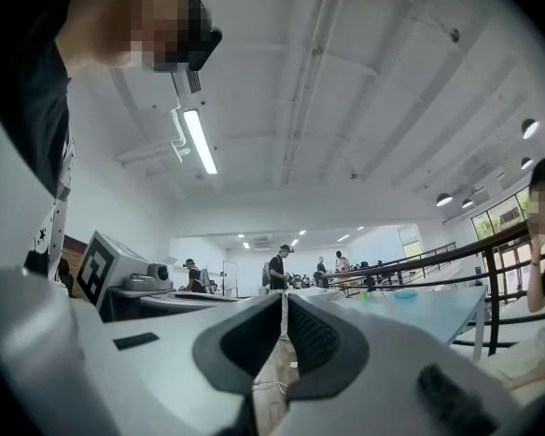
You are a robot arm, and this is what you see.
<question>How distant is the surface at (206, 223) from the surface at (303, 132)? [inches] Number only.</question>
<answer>116.6</answer>
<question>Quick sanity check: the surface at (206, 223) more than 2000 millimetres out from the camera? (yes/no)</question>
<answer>yes</answer>
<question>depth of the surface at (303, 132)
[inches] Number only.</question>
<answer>93.7</answer>
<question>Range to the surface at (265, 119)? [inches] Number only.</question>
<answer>91.0</answer>
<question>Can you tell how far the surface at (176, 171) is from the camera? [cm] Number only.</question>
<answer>287.0</answer>
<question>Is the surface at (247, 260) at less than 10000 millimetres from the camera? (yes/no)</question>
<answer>yes</answer>
